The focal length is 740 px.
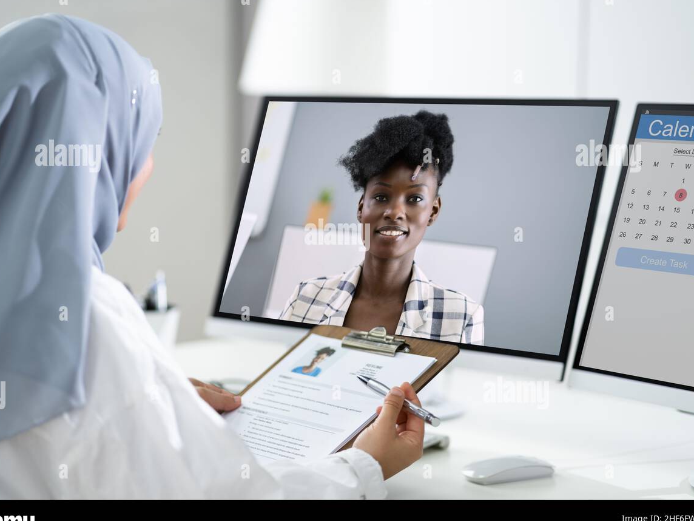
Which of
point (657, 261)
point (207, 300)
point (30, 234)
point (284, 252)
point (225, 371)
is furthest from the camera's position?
point (207, 300)

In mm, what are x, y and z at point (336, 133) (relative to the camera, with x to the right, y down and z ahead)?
(-15, -191, 1126)

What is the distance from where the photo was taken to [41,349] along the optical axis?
0.69 meters

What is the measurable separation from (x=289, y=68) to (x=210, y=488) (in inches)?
84.0

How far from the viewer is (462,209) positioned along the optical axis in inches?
40.7

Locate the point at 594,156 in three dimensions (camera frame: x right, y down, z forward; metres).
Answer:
(0.33, -0.14, 1.00)

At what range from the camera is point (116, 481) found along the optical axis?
70cm

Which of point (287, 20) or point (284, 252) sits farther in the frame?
point (287, 20)

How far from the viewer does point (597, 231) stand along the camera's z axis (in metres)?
1.92

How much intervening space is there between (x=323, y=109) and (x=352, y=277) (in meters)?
0.27

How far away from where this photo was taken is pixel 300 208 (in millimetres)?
1137

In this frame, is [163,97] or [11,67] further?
[163,97]

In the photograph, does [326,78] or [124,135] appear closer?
[124,135]

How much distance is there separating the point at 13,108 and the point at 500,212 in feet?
2.03

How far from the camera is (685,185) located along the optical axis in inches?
37.4

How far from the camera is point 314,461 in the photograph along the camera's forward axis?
34.2 inches

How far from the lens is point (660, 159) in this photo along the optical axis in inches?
38.5

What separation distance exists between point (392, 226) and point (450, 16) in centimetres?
141

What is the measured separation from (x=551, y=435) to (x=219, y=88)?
2.05 meters

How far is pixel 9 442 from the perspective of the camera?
701 mm

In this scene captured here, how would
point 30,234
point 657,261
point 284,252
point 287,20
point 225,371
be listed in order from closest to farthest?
point 30,234, point 657,261, point 284,252, point 225,371, point 287,20

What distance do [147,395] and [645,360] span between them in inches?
24.4

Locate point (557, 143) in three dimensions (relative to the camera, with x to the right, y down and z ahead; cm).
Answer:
(29, -16, 101)
